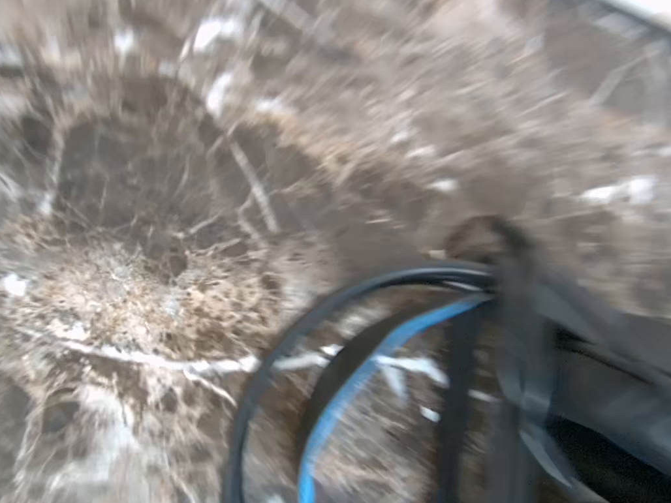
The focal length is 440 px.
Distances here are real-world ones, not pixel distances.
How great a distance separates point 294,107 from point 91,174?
0.093 metres

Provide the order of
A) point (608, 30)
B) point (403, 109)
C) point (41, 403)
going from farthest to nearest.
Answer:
point (608, 30) > point (403, 109) > point (41, 403)

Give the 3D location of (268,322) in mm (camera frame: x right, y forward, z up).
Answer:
(-30, 192, -30)

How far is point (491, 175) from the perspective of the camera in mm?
240

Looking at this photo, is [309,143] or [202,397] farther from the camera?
[309,143]

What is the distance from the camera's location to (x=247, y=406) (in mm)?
183

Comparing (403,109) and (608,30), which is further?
(608,30)

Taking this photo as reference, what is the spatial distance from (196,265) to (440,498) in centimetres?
15.4

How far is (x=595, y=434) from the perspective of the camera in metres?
0.159

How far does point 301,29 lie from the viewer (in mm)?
216

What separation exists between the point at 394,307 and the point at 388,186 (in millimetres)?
54

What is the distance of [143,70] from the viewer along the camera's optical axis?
0.190 meters

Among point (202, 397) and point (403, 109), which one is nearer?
point (202, 397)

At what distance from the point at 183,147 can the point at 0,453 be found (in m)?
0.136

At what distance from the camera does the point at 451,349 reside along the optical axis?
21.8 cm

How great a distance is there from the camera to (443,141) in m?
0.233

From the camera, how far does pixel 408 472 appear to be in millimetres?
203

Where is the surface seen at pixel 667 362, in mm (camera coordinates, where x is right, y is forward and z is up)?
(108, 154, -35)

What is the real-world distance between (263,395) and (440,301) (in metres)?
0.094

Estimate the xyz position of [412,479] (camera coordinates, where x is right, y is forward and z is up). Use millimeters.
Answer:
(36, 203, -102)

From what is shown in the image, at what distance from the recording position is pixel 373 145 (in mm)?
220

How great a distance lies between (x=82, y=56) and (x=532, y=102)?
22.1 centimetres

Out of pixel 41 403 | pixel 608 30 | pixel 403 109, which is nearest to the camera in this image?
pixel 41 403
